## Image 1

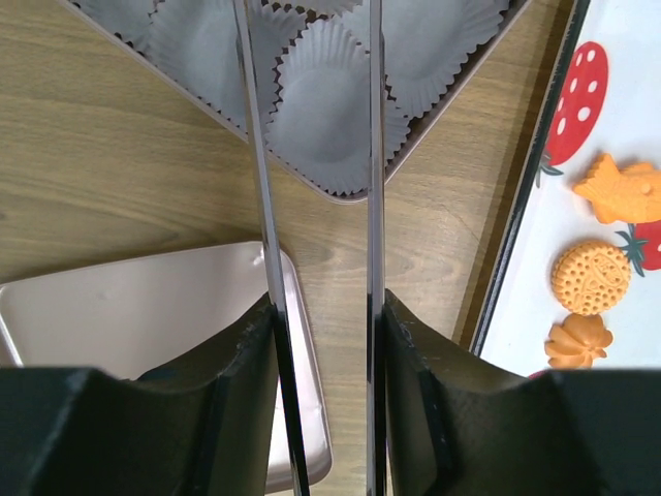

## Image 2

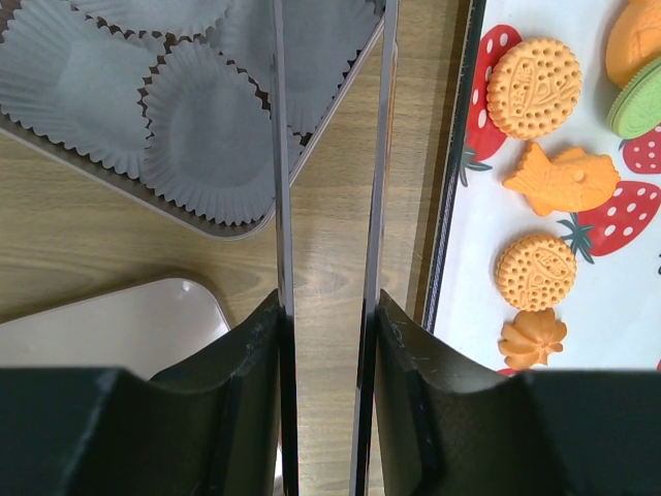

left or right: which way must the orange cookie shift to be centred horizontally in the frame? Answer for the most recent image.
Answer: left
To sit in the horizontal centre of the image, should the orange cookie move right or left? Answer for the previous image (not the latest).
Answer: left
